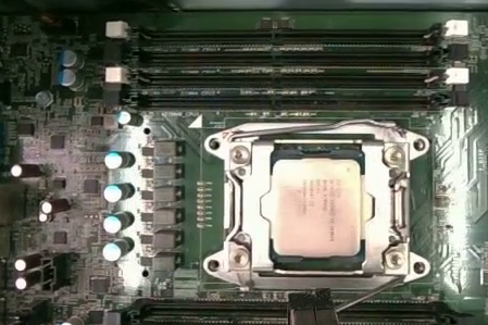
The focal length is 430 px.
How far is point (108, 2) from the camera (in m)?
0.195
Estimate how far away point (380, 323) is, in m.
0.192
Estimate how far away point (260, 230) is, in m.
0.192
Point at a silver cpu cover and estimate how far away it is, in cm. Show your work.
Pixel: (315, 216)
Edges: (224, 205), (407, 204)
Size in pixels = sqrt((407 - 224)^2 + (205 - 204)^2) = 183 px
True size: about 8.2 cm
Depth = focal length * true size / size in pixels = 430 * 8.2 / 183 = 19.3 cm
